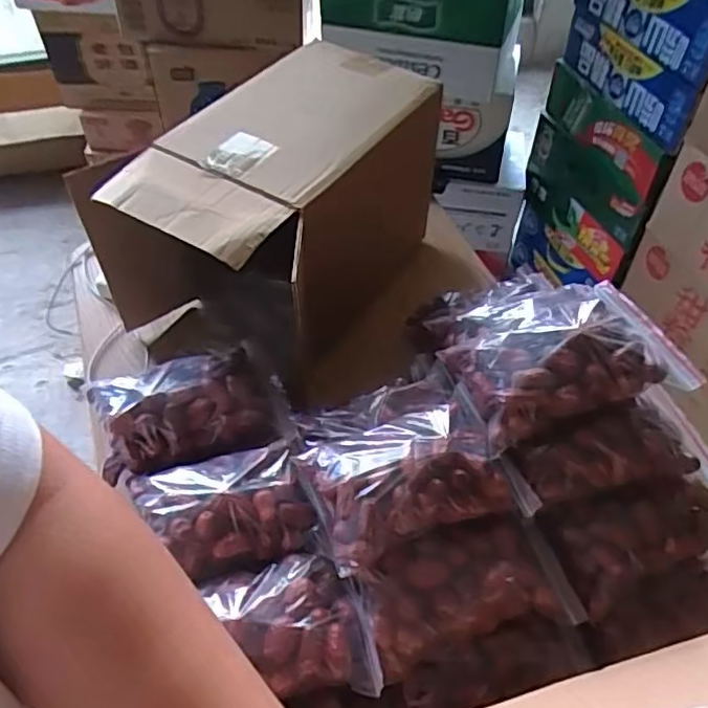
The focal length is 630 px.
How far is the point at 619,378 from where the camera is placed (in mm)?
523

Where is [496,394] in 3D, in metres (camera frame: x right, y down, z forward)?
(0.118, 0.033, 0.523)

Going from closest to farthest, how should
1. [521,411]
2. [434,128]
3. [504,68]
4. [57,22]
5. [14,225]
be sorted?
[521,411], [434,128], [504,68], [57,22], [14,225]

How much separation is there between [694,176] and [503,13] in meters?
0.518

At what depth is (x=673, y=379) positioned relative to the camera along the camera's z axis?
52.6 cm

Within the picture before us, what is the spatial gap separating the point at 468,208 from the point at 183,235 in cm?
122.4

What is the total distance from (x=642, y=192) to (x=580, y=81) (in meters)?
0.310

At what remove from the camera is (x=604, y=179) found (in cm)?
143.9

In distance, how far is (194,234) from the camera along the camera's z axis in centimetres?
60.1

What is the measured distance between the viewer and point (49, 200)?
2113mm

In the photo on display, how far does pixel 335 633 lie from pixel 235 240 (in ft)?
1.170

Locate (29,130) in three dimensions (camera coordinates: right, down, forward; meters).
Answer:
(-1.105, -0.762, 2.157)

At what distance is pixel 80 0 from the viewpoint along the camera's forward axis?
1.802 metres

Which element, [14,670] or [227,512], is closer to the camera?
[14,670]

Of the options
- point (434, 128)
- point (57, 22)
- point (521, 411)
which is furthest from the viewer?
point (57, 22)

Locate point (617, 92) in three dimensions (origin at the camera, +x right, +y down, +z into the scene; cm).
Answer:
(55.9, -55.4, 134.3)

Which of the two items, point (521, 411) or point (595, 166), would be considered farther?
point (595, 166)

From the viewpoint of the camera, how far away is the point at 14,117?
215.6cm

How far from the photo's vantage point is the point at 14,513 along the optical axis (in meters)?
0.266

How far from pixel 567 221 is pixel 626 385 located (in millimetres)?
1139

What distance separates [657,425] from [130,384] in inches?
18.84

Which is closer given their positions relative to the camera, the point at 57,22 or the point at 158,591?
the point at 158,591

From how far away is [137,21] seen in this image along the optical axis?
150.4 cm
